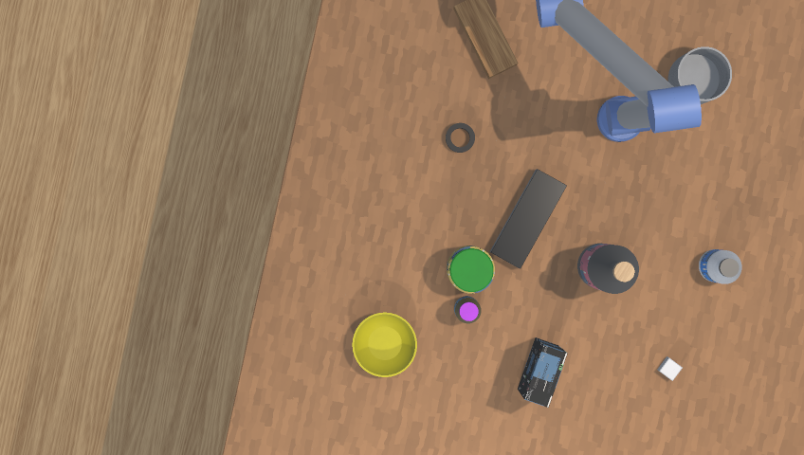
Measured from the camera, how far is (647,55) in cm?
276.0

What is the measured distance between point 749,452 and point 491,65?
772 millimetres

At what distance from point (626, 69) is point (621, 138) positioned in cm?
46.8

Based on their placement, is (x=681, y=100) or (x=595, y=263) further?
(x=595, y=263)

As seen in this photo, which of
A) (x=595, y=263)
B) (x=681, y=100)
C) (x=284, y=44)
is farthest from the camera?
(x=284, y=44)

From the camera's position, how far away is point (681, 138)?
2761mm

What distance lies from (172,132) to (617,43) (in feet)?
4.309

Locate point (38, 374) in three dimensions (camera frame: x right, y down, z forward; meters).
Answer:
(-0.737, 0.299, 3.369)

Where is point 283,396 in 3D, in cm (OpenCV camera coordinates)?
(-19.6, 28.1, 276.3)

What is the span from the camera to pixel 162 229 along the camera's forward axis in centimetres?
336.7

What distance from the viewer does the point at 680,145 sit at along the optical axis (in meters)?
2.761

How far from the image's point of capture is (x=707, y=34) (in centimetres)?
276.0

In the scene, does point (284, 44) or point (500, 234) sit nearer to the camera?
point (500, 234)

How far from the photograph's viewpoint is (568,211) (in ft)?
9.059

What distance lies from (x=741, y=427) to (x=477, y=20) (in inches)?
31.68

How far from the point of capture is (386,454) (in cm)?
276.3

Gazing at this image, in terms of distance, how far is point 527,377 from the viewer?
104.87 inches
